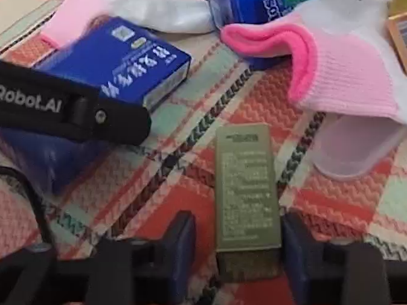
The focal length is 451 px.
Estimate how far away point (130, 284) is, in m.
0.076
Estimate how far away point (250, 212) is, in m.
0.132
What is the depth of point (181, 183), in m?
0.195
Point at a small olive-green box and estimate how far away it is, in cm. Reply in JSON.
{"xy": [248, 198], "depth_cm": 13.6}
